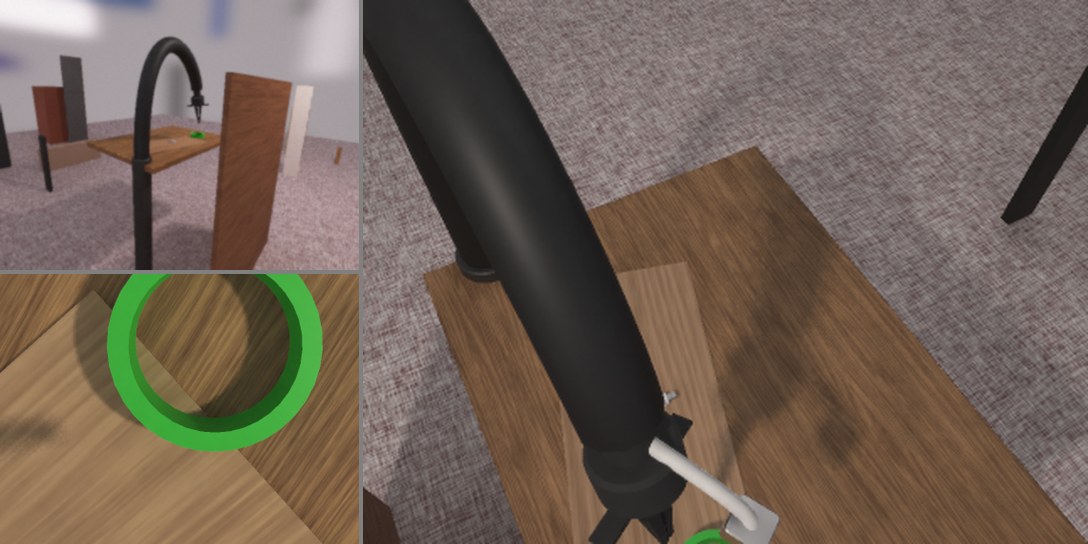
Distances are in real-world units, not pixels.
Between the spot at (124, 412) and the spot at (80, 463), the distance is 4 cm.
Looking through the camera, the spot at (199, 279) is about 20 cm away.
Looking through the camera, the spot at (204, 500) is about 22 cm away.
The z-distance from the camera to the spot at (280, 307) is 20 cm.
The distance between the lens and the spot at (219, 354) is 21 cm.
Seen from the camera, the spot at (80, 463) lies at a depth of 22 cm.
